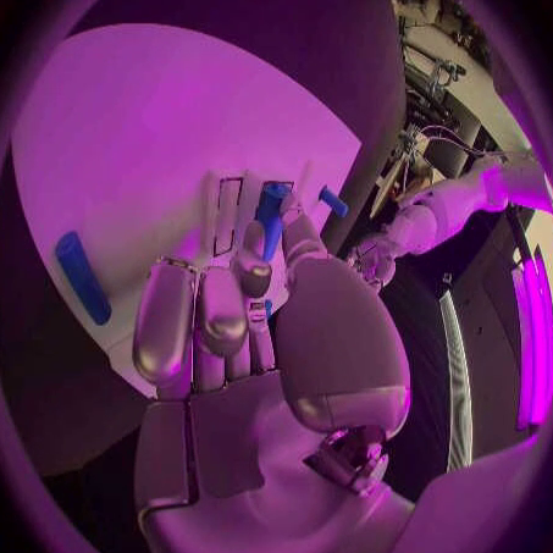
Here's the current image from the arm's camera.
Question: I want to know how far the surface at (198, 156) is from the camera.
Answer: 3.3 inches

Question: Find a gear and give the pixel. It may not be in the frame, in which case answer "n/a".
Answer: n/a

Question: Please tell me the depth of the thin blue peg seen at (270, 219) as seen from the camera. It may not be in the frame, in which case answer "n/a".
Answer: 5.1 inches

